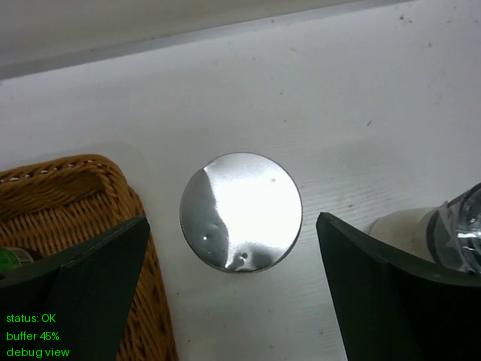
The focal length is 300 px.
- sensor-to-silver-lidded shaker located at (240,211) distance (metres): 0.14
